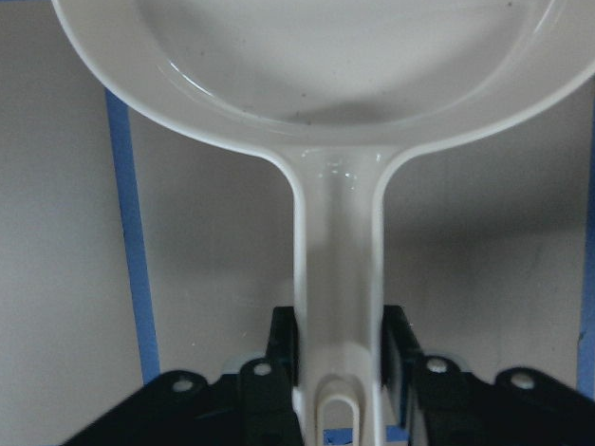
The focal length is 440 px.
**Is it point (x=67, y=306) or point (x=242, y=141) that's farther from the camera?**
Point (x=67, y=306), it's more distant.

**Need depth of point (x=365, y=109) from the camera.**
206mm.

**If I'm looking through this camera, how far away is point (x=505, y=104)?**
It's roughly 166mm from the lens.

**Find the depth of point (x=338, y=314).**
I'd estimate 158mm.

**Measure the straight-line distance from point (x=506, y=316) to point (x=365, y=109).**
It comes to 132mm.

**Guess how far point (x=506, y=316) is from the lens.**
The camera is 233mm from point (x=506, y=316).

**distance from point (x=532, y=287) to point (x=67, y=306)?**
242mm

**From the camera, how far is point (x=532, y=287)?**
It's about 230mm away.

